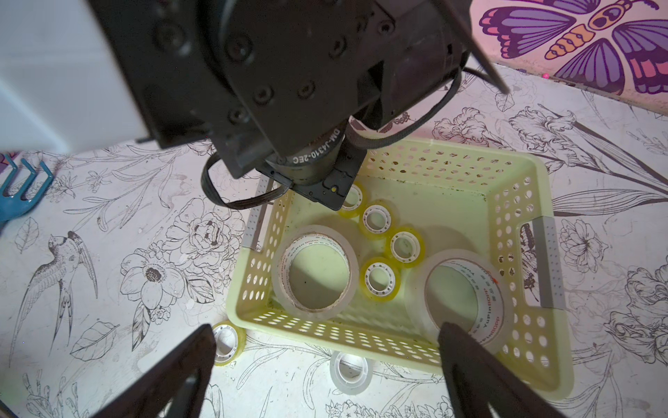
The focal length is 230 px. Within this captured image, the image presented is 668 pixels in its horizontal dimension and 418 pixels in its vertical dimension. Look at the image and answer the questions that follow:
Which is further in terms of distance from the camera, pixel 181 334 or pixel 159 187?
pixel 159 187

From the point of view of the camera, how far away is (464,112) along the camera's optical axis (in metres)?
0.373

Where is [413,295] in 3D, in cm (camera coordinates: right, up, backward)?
(9.3, -9.0, -25.3)

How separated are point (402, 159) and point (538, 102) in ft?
0.884

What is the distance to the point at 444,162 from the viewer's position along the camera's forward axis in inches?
11.33

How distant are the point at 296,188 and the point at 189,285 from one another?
0.705 feet

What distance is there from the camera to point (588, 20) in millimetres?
338

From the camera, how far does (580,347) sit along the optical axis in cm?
26.5

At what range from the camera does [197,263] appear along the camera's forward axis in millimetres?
317

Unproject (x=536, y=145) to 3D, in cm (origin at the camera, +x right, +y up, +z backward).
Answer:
(30.9, 8.3, -34.8)

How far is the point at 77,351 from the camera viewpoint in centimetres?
28.8

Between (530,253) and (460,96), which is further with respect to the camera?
(460,96)

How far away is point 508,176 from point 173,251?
0.440 m

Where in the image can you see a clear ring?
(350, 369)

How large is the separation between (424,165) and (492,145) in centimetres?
14.1

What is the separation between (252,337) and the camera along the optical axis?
0.932 ft

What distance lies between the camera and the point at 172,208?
343mm

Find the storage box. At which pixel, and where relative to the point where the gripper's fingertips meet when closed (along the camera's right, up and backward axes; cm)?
[524, 173], offset (22.0, 8.4, -16.9)

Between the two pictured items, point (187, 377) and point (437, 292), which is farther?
point (437, 292)

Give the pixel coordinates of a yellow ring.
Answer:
(225, 340)
